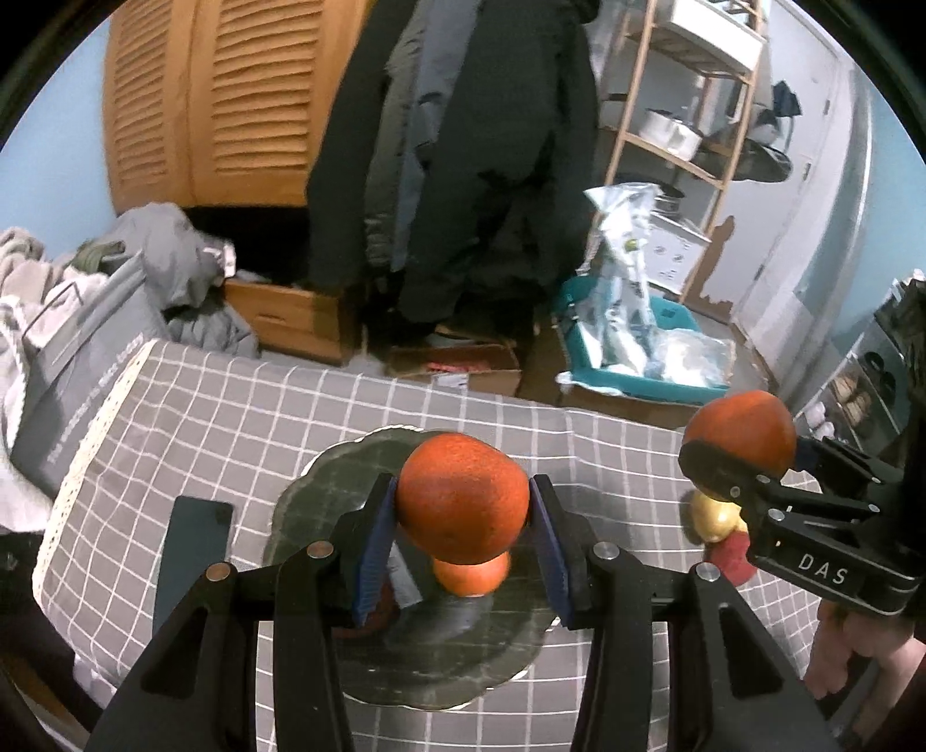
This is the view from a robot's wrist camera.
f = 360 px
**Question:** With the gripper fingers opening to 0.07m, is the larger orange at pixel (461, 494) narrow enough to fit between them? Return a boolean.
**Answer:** true

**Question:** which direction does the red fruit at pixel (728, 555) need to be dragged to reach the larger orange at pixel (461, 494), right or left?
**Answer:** left

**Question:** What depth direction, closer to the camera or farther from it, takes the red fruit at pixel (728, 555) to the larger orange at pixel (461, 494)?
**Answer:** closer

